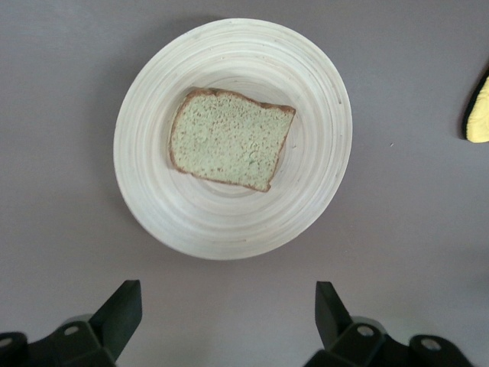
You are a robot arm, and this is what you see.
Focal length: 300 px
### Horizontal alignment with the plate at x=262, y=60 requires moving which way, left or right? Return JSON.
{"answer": "right"}

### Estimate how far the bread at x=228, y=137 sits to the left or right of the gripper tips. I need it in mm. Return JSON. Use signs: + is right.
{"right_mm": -13}

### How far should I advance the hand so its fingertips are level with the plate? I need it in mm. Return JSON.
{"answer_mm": 199}

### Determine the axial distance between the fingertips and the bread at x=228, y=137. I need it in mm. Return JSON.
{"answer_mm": 207}

